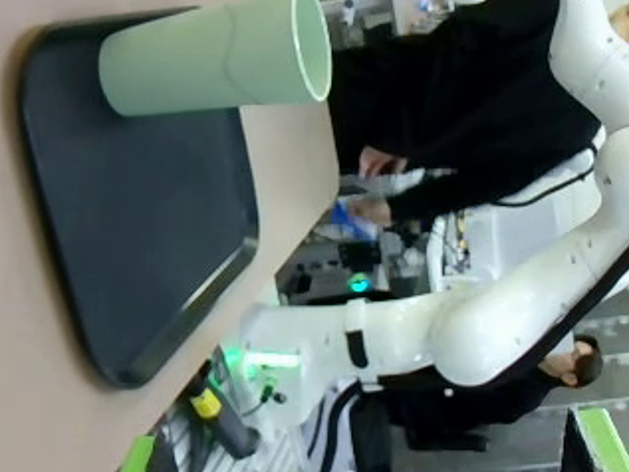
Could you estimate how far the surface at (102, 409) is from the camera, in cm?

48.5 cm

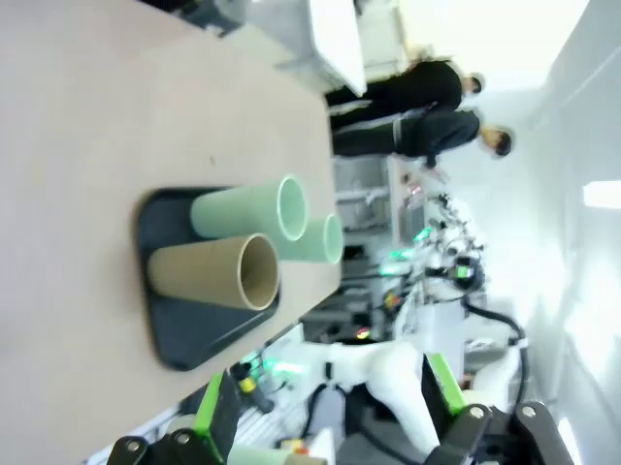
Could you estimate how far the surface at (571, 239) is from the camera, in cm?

304.7 cm

